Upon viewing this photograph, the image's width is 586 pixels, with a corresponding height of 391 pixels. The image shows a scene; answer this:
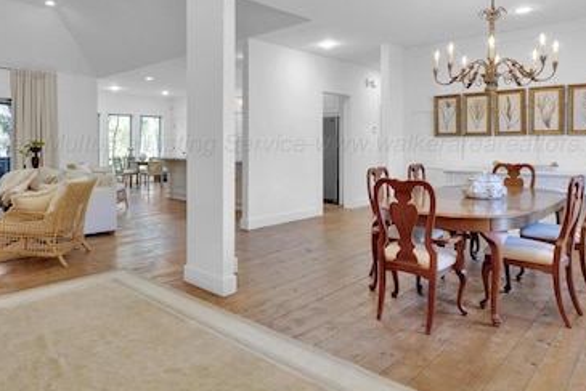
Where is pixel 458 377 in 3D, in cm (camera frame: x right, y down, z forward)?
(78, 88, 235)

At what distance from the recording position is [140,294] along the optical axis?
3101 millimetres

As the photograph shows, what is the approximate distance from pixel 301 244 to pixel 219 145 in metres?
2.10

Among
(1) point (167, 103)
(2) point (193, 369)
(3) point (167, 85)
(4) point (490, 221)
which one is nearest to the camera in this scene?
(2) point (193, 369)

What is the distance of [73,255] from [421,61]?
520 centimetres

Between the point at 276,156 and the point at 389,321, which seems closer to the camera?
the point at 389,321

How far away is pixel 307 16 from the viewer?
4540mm

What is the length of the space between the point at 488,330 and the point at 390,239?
2.68 feet

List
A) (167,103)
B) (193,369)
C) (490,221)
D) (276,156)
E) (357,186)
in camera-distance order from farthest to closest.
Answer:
(167,103), (357,186), (276,156), (490,221), (193,369)

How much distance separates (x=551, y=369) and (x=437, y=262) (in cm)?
72

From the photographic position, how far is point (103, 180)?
494cm

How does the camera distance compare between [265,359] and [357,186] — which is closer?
[265,359]

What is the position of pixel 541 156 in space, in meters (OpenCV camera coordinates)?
(2.84, -0.52, 5.38)

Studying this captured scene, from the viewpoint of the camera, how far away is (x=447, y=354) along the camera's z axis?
101 inches

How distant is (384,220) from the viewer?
2954 mm

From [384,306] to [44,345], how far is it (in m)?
2.25

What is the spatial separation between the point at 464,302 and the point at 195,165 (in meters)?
2.26

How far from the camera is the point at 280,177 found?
600 cm

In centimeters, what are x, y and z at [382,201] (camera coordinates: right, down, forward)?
(59, 2, 303)

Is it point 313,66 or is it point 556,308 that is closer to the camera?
point 556,308

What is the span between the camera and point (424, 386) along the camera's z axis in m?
2.23

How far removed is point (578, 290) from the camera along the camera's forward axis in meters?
3.80

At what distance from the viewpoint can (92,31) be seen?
251 inches
